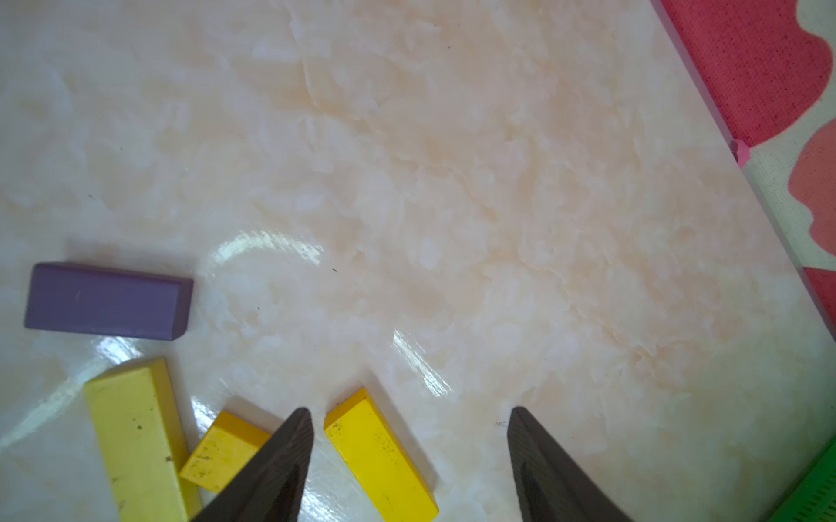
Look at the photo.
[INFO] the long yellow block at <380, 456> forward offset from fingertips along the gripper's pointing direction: 43 millimetres
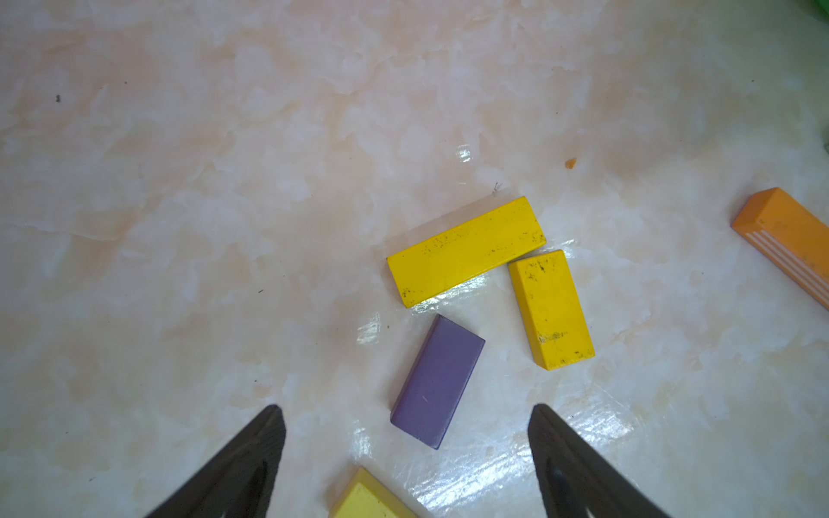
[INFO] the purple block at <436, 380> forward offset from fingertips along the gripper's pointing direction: 49 millimetres
